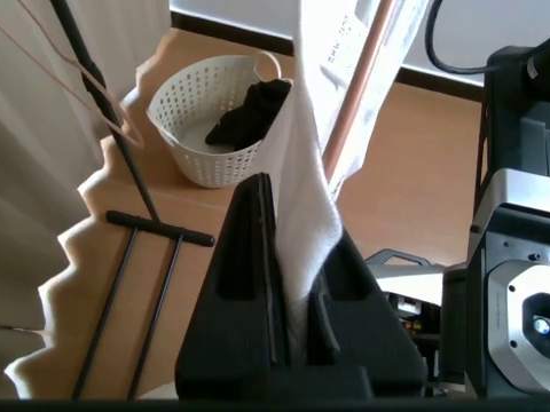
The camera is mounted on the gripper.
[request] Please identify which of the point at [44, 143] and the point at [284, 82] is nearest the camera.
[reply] point at [44, 143]
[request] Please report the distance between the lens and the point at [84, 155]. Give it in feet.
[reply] 4.1
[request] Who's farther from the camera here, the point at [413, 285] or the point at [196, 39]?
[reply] point at [196, 39]
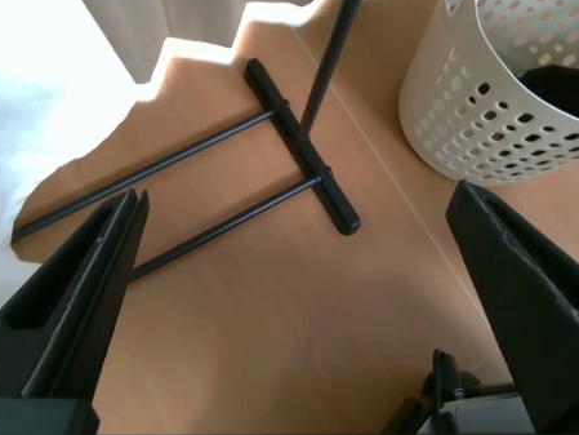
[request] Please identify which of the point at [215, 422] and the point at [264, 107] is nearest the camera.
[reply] point at [215, 422]
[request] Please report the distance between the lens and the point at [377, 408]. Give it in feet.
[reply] 2.4
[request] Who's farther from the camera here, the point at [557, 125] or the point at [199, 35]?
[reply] point at [199, 35]
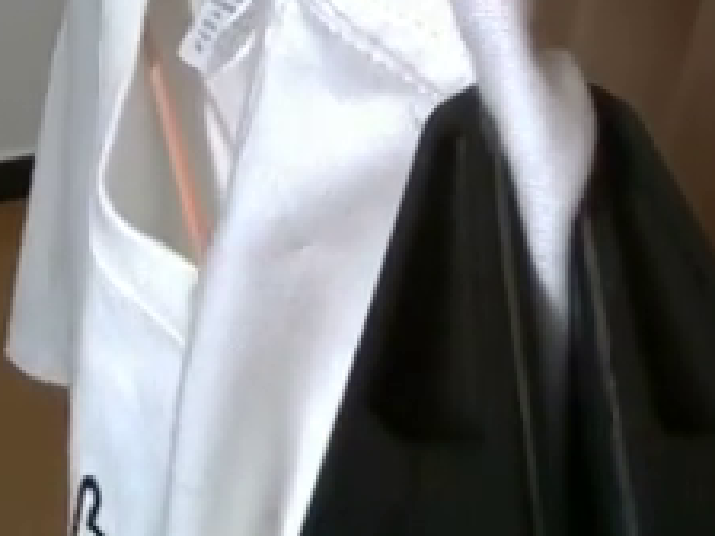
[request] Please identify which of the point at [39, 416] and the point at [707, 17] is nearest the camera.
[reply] point at [707, 17]
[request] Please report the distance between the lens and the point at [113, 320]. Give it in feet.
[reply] 1.0
